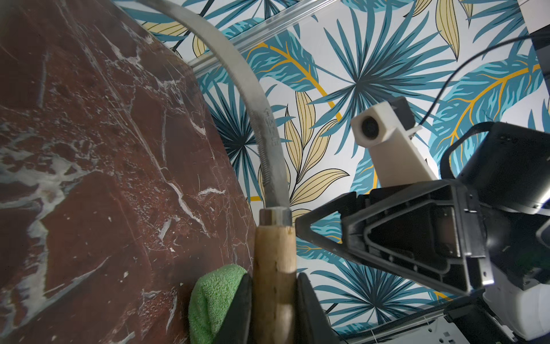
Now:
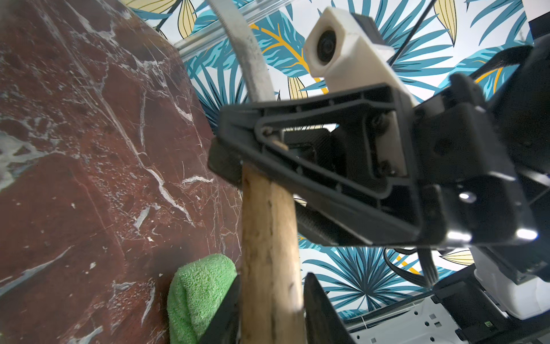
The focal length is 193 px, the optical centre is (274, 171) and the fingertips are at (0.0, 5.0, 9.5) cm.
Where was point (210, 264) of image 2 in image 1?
[227, 274]
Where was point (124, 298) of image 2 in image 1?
[151, 306]
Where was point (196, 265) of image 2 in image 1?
[215, 275]
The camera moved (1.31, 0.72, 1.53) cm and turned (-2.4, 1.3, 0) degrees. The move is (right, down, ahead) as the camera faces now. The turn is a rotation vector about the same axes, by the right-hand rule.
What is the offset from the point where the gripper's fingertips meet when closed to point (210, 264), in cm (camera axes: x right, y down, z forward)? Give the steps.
Match in image 1: (227, 274)
Lens distortion: small, but non-square pixels can throw off triangulation
Depth ≈ 23.5 cm
Right of the camera ≈ -7.8 cm
Down from the camera ≈ 10.6 cm
From the fingertips = (right, down, depth) − fingertips = (-7.8, 10.6, 23.5) − (0.0, 5.0, 9.5) = (-7.8, 5.6, 14.0) cm
If I closed now, would that point be between the fingertips? no
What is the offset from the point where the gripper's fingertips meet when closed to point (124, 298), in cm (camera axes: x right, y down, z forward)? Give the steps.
Match in image 1: (151, 306)
Lens distortion: small
Without the rotation = (151, 306) rotated by (2.4, -1.3, 0) degrees = (148, 296)
Disparity in x = 148 − 124 = 24 px
Pixels from centre = 148 − 274 = -126 px
Depth = (focal length × move right − pixels from centre × move ahead) / disparity = (193 × 1.31 − (-126) × 1.53) / 24 = (252.83 − (-192.78)) / 24 = 445.61 / 24 = 18.6 cm
Right of the camera ≈ -14.6 cm
Down from the camera ≈ 11.5 cm
From the fingertips = (right, down, depth) − fingertips = (-14.6, 11.5, 18.6) − (0.0, 5.0, 9.5) = (-14.6, 6.5, 9.1) cm
If I closed now, would that point be between the fingertips? no
